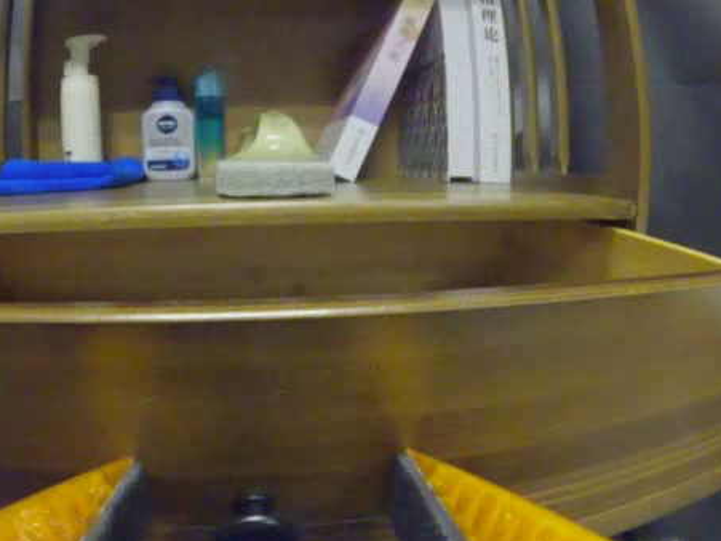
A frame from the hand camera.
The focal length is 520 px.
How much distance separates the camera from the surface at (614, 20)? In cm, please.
29.9
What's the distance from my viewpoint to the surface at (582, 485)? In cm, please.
18.0
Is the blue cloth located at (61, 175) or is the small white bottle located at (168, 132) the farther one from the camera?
small white bottle
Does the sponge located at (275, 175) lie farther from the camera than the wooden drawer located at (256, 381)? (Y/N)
Y
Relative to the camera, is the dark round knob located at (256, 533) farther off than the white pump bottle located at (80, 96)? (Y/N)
N
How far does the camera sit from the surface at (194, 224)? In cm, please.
26.6
